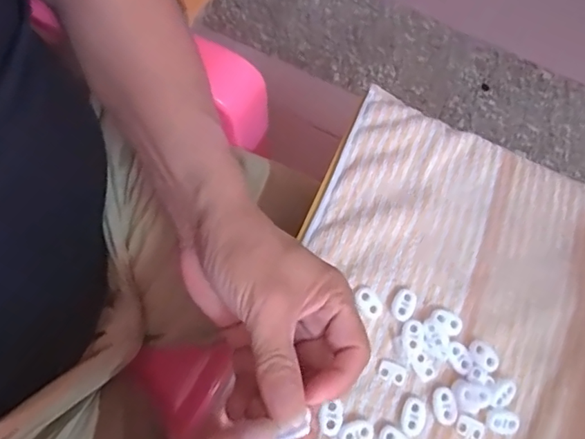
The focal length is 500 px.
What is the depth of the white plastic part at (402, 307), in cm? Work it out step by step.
Edge pixels: (403, 288), (403, 322)
Actual size ≈ 2.4 cm
Size in the image = 322 - 288 = 34 px
Depth = focal length * actual size / size in the image = 500 * 2.4 / 34 = 35.3 cm
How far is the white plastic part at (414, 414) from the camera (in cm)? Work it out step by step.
Edge pixels: (419, 398), (407, 436)
Actual size ≈ 2.6 cm
Size in the image = sqrt((419 - 407)^2 + (436 - 398)^2) = 40 px
Depth = focal length * actual size / size in the image = 500 * 2.6 / 40 = 32.5 cm
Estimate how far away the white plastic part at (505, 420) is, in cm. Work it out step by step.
Edge pixels: (485, 422), (520, 422)
Actual size ≈ 2.3 cm
Size in the image = 520 - 485 = 35 px
Depth = focal length * actual size / size in the image = 500 * 2.3 / 35 = 32.9 cm
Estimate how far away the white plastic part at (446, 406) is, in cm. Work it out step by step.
Edge pixels: (441, 386), (447, 426)
Actual size ≈ 2.7 cm
Size in the image = sqrt((447 - 441)^2 + (426 - 386)^2) = 40 px
Depth = focal length * actual size / size in the image = 500 * 2.7 / 40 = 33.8 cm
